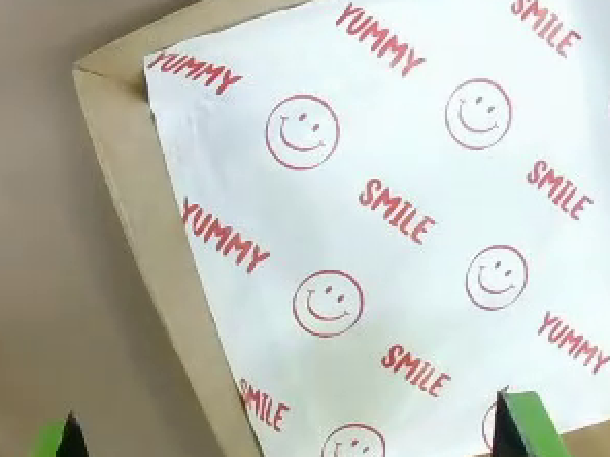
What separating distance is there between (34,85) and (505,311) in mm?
137

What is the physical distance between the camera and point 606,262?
0.20m

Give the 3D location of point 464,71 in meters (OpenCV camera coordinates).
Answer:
(0.040, -0.039, 0.182)

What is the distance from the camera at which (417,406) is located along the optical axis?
0.662ft

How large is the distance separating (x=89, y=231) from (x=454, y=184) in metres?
0.09

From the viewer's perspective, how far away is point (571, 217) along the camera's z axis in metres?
0.20

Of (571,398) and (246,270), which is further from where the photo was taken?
(571,398)

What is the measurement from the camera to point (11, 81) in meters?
0.17

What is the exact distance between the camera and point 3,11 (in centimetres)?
16.5

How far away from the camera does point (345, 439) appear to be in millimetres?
201

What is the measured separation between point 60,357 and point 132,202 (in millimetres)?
50

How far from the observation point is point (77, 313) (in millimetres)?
184

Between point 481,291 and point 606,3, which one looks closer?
point 606,3

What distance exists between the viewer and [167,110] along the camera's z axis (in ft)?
0.57

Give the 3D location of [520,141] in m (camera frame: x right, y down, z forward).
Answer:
(0.056, -0.023, 0.189)

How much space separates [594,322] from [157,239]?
0.12 meters

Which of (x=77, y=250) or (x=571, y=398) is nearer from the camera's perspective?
(x=77, y=250)

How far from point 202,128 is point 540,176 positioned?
0.09m

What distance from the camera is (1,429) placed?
187 millimetres

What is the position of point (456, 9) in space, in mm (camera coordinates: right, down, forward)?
(38, -54, 177)

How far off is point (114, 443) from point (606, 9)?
174mm
